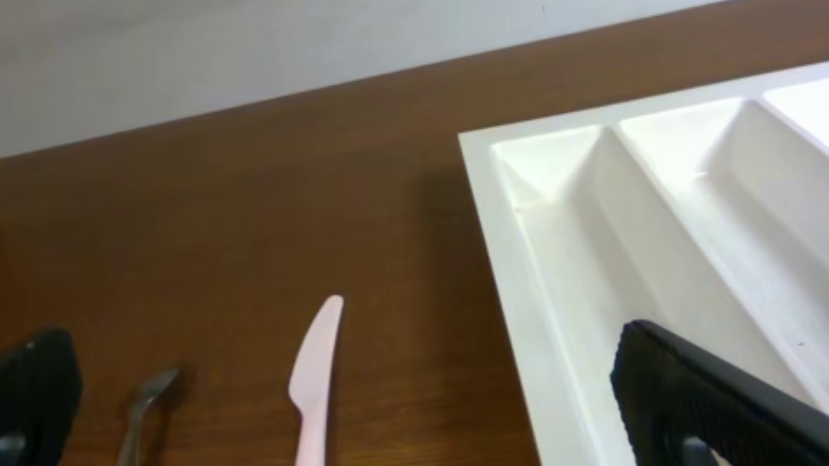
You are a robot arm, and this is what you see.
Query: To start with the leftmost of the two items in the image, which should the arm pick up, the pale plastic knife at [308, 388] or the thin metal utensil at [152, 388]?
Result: the thin metal utensil
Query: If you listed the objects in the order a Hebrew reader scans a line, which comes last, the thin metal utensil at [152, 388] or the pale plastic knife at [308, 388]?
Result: the thin metal utensil
